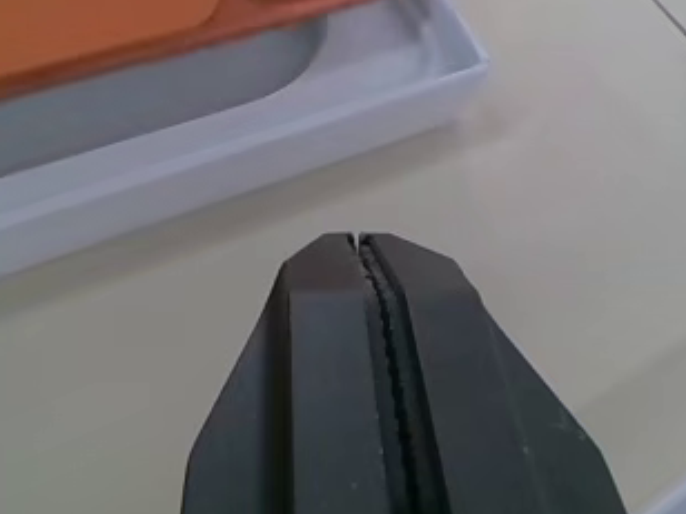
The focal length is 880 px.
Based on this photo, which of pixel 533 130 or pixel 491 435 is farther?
pixel 533 130

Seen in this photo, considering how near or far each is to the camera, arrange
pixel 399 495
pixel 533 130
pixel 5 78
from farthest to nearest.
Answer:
pixel 533 130
pixel 5 78
pixel 399 495

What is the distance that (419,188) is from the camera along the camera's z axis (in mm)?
220

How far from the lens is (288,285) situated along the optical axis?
0.079 meters

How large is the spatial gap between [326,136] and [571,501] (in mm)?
155

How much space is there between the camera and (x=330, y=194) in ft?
0.700

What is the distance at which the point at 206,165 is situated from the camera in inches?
7.78

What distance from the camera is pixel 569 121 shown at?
243 mm

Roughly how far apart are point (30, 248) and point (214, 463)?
0.133 meters

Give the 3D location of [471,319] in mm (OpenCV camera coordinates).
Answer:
(11, 5, 76)

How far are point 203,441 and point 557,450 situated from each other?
0.087 ft

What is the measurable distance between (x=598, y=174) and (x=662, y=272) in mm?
31

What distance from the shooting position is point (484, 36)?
252 millimetres

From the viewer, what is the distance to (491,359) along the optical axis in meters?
0.073

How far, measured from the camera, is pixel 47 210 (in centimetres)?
18.3

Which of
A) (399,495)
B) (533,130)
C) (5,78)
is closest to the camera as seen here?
(399,495)

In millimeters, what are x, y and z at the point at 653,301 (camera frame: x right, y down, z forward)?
(75, 11, 219)

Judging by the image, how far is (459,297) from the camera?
79 millimetres

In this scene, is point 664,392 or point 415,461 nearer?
point 415,461

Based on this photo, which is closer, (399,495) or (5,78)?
(399,495)

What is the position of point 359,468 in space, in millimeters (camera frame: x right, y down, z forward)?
(1, 15, 63)

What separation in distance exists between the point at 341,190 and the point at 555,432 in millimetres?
150

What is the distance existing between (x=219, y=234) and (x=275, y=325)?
127mm
